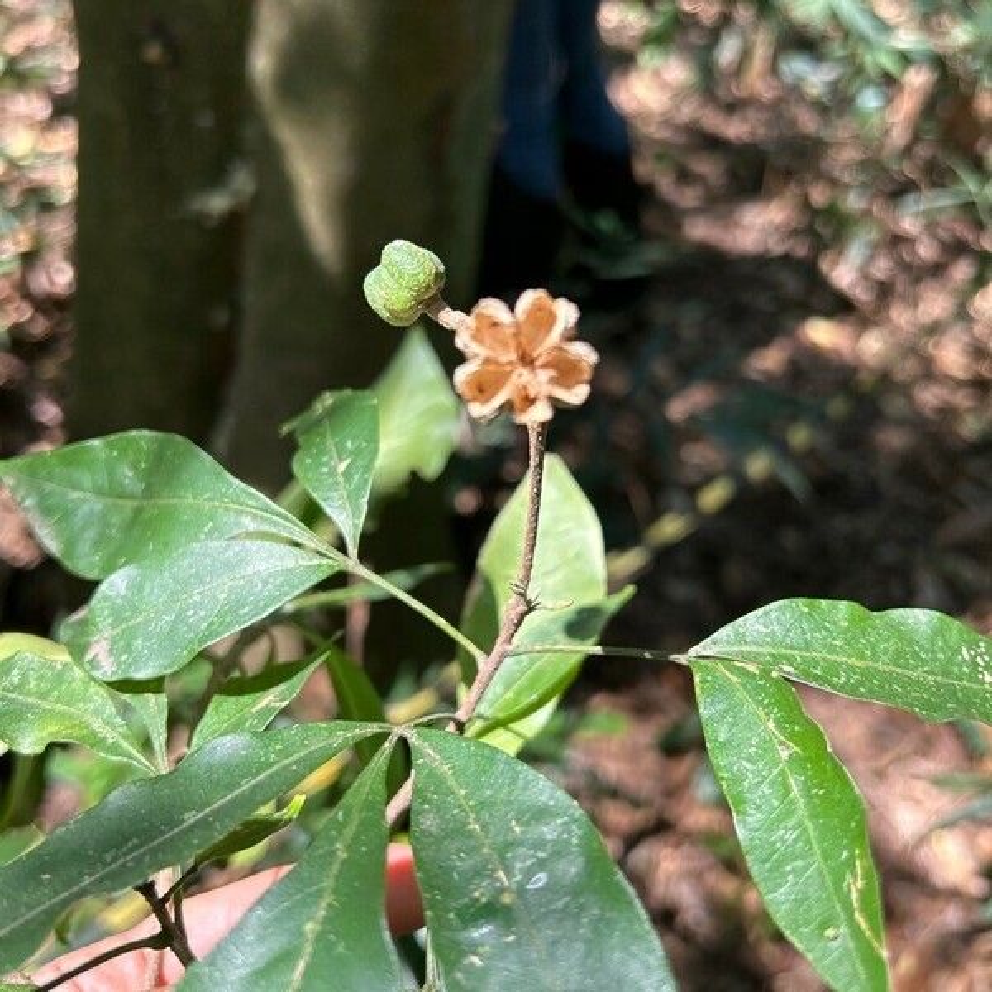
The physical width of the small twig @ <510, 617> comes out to 0.3 centimeters.
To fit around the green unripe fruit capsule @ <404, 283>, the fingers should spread 1.3 centimeters.
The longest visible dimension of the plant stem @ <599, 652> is 3.0 centimeters.
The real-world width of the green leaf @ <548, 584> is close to 3.2 centimeters.
